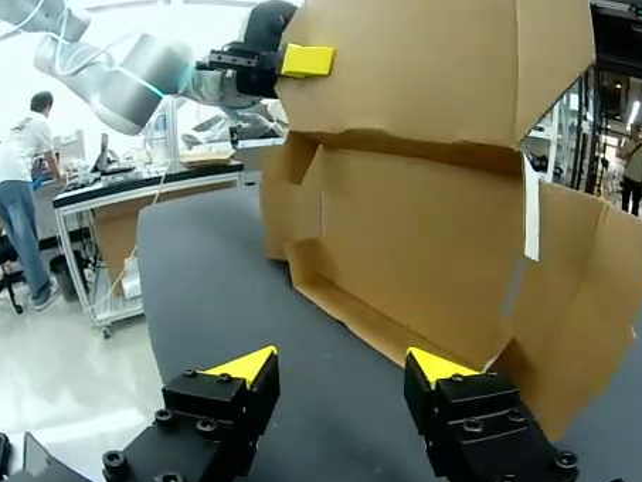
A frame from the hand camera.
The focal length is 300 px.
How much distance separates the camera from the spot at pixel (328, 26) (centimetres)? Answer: about 18.6 centimetres
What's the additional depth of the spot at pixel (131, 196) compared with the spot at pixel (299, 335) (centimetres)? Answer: about 88.5 centimetres
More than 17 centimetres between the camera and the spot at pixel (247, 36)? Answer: yes
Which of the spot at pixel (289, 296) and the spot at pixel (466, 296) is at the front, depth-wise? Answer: the spot at pixel (466, 296)
